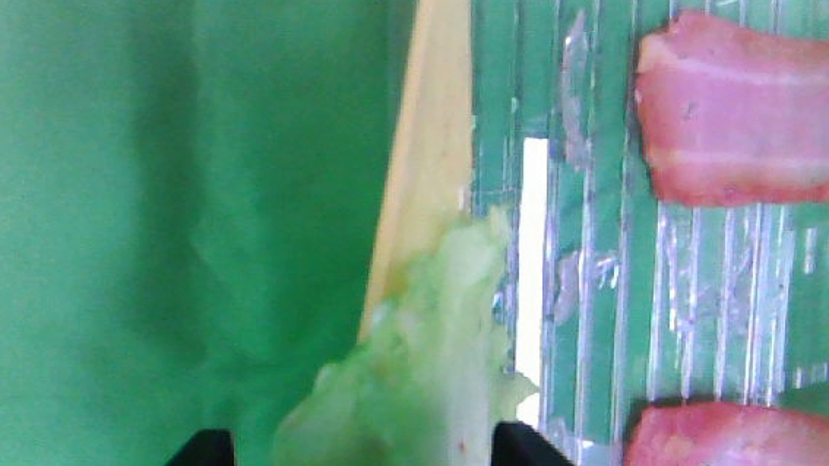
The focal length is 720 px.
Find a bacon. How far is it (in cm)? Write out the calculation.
Location: (730, 97)
Opposite edges: (731, 24), (731, 205)
Span in the image = 205 - 24 = 181 px
Real span ≈ 4.8 cm
Depth = focal length × real span / span in the image = 720 × 4.8 / 181 = 19.1 cm
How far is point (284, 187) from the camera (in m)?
0.17
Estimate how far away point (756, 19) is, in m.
0.20
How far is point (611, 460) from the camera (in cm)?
20.3
